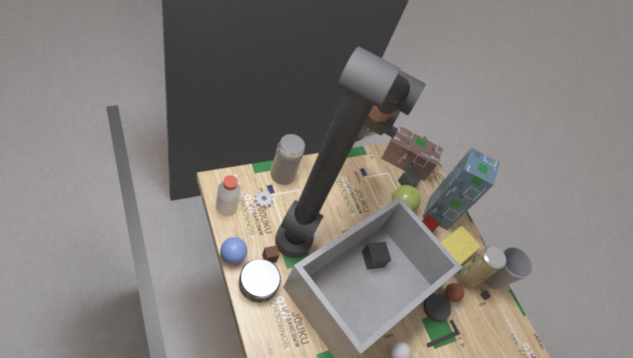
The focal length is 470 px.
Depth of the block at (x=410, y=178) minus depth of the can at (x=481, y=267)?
about 177 millimetres
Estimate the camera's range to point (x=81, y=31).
about 2144 millimetres
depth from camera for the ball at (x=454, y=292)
about 1040 millimetres
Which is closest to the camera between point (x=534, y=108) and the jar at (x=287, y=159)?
the jar at (x=287, y=159)
